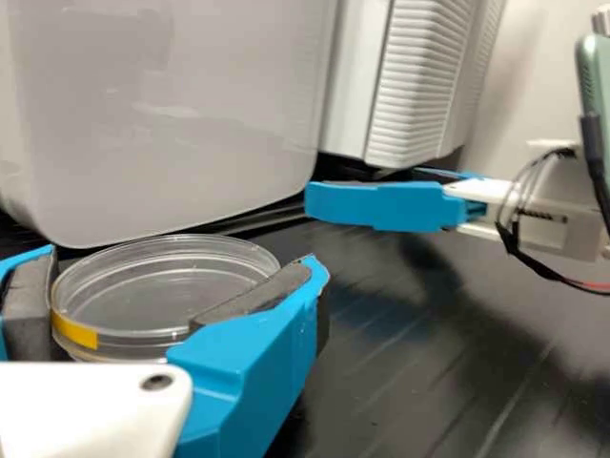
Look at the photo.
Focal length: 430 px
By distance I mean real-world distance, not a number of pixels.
Euclidean the point at (507, 226)–the point at (455, 37) = 10.7 in
camera range gap the point at (391, 65) over the point at (81, 76) = 6.7 in
the point at (507, 226) depth (from camera) = 10.3 in
the point at (391, 65)–the point at (314, 156) distance = 4.4 in
point-to-point distance the point at (483, 162)–the point at (421, 284) = 17.0 in
nearer the camera, the point at (483, 162) or the point at (314, 156) = the point at (314, 156)
